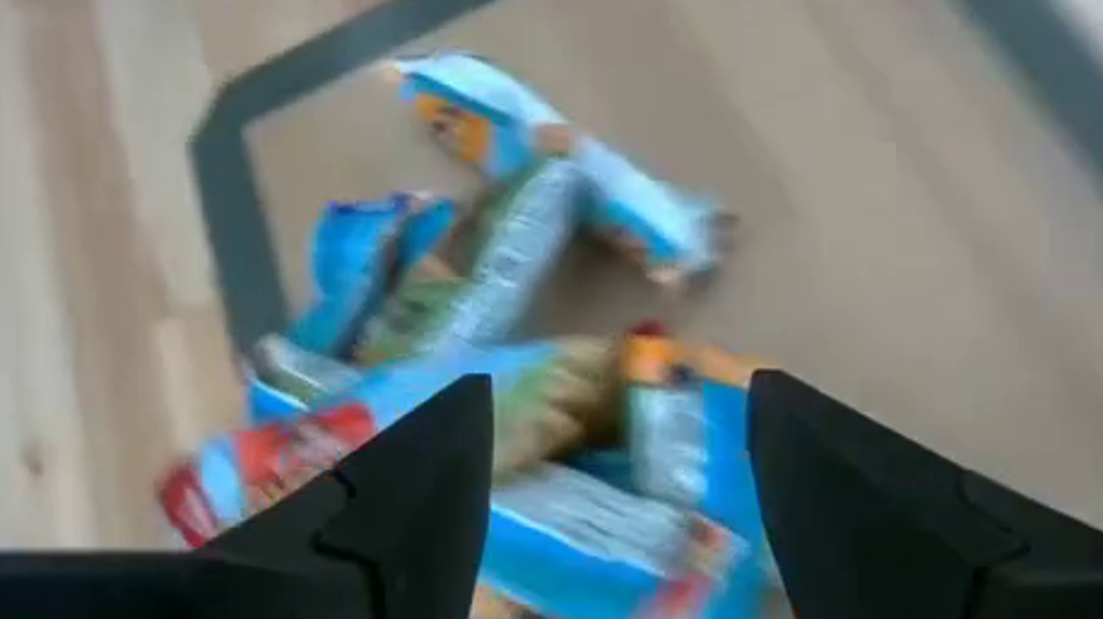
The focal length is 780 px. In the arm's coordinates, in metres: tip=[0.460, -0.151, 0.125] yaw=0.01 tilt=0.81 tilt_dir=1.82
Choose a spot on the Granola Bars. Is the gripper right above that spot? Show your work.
Granola Bars: pixel (502, 316)
Going straight down, the gripper lands at: (683, 501)
Offset right in the picture: about -0.045 m
Offset up in the picture: about 0.050 m
Picture right, in the arm's axes = (cos(yaw), sin(yaw)) = (cos(0.01), sin(0.01)) = (1.000, 0.010)
Picture up, in the arm's axes = (-sin(yaw), cos(yaw)) = (-0.010, 1.000)
Move = offset right * picture right + offset up * picture up = -0.045 * (1.000, 0.010) + 0.050 * (-0.010, 1.000) = (-0.045, 0.050) m
New position = tip + move = (0.460, -0.151) + (-0.045, 0.050) = (0.415, -0.101) m
Distance to move = sqrt((-0.045)^2 + 0.050^2) = 0.067 m
Lined up (within 0.02 m)? 0.067 >= 0.02, so no
